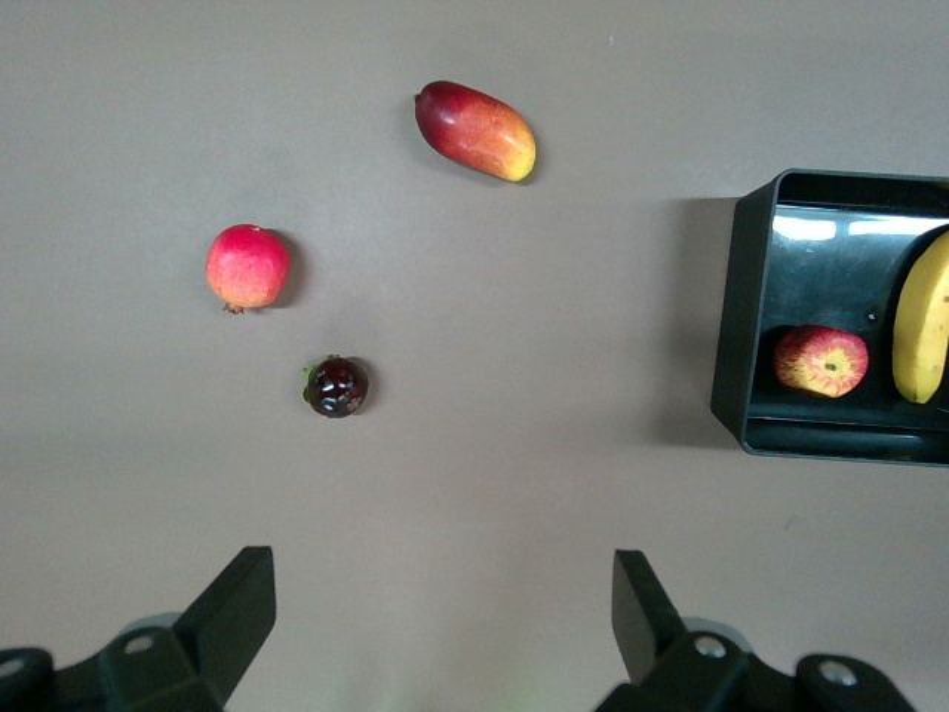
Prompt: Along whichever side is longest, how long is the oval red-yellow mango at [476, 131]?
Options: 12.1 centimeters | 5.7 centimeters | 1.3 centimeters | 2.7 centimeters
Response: 12.1 centimeters

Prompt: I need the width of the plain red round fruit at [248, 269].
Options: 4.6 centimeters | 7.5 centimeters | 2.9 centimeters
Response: 7.5 centimeters

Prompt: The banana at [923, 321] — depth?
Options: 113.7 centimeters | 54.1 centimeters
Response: 54.1 centimeters

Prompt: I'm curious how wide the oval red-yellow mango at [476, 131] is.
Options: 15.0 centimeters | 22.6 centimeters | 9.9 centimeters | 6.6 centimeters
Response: 6.6 centimeters

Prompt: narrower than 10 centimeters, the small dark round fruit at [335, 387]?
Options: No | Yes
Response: Yes

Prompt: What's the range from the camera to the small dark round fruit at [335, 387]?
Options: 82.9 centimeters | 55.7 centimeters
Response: 55.7 centimeters

